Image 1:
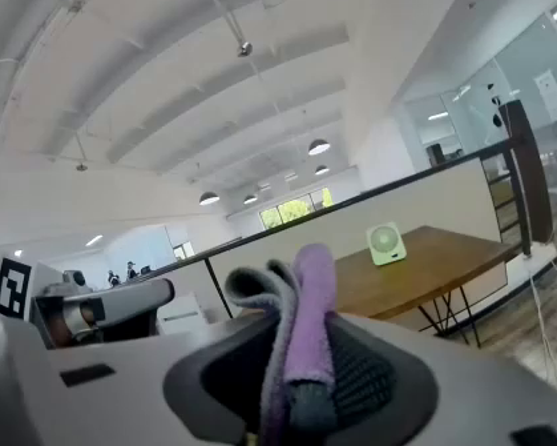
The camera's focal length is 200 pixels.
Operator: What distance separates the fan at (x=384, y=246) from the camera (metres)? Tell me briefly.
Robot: 0.73 metres, roughly.
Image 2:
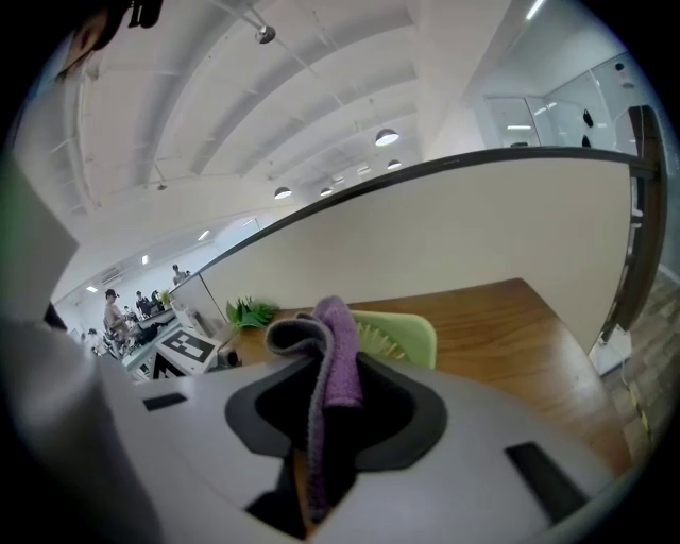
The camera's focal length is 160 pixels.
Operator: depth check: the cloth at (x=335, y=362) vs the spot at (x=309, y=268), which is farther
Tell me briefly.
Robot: It would be the spot at (x=309, y=268).
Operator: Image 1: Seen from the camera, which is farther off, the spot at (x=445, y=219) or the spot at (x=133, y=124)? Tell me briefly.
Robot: The spot at (x=133, y=124) is deeper.
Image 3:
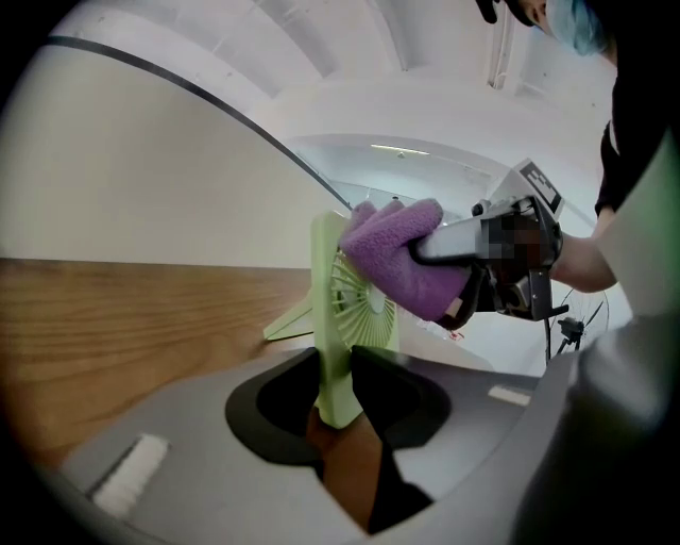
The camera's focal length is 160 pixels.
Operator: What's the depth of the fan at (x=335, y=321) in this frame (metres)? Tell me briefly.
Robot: About 0.10 metres from the camera.
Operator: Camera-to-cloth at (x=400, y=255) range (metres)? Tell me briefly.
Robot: Somewhere near 0.11 metres.
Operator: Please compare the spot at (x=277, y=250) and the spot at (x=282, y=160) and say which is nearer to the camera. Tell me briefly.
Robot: That's the spot at (x=282, y=160).
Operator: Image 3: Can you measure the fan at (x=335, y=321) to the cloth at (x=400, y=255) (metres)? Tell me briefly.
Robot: About 0.06 metres apart.
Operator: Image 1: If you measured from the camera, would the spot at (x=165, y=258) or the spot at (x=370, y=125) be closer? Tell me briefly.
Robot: The spot at (x=370, y=125) is in front.
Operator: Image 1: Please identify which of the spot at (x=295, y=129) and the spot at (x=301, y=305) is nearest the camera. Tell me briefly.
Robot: The spot at (x=301, y=305) is in front.
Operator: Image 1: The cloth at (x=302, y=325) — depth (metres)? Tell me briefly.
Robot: The cloth at (x=302, y=325) sits about 0.09 metres away.
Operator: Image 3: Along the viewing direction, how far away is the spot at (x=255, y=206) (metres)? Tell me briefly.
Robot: Around 0.28 metres.
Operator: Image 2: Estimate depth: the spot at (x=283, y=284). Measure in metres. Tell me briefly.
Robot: Close to 0.50 metres.
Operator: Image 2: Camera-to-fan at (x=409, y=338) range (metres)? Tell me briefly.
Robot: Close to 0.11 metres.
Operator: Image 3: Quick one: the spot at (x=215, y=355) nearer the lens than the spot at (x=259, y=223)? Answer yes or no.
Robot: Yes.
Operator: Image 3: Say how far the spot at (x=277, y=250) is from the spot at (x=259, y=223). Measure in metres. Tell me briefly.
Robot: About 0.09 metres, straight-line.
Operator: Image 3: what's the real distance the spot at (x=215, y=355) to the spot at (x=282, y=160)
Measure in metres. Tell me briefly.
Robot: Roughly 0.34 metres.
